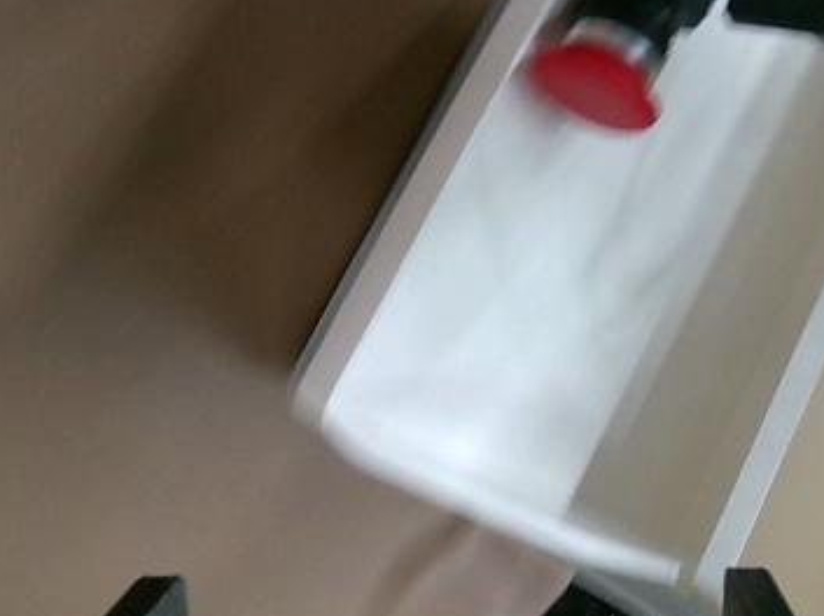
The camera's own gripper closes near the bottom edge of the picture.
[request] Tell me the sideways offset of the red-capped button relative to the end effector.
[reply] right: 3.0 centimeters
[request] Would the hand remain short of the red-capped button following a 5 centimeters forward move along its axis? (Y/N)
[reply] Y
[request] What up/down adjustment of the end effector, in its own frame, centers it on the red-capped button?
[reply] up: 10.3 centimeters
